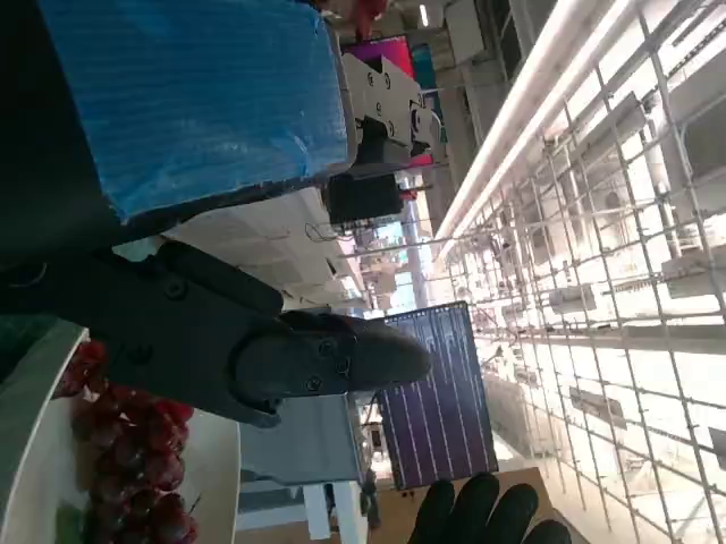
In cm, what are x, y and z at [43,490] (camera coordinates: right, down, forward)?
(-17.6, 11.9, 24.4)

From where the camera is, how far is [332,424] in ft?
3.979

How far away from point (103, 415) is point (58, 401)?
2.7 cm

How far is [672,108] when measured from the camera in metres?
2.846

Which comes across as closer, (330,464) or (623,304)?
(330,464)

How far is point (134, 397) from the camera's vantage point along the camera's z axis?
296 mm

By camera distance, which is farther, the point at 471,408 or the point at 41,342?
the point at 471,408

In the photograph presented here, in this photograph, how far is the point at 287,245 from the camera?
2582 mm

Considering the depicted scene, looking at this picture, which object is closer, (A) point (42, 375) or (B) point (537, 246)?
(A) point (42, 375)

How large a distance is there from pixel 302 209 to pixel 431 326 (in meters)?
0.960

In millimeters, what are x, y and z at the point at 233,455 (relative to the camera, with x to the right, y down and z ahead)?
(-117, 164, 403)

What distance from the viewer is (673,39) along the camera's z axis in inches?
108.13

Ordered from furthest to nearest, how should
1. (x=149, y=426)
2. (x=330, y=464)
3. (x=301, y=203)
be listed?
(x=301, y=203) → (x=330, y=464) → (x=149, y=426)

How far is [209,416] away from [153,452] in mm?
134

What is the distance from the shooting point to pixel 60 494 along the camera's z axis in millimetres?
256

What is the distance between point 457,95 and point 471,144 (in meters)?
0.569

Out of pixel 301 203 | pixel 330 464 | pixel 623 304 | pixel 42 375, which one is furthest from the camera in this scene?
pixel 623 304

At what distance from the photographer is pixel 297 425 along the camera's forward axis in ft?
4.014

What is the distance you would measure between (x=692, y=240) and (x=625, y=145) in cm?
91.8

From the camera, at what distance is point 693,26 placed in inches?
101.69

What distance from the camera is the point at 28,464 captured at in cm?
23.7

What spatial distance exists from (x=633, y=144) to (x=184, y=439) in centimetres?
384.7

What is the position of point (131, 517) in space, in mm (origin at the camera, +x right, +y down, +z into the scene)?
(-142, 149, 271)
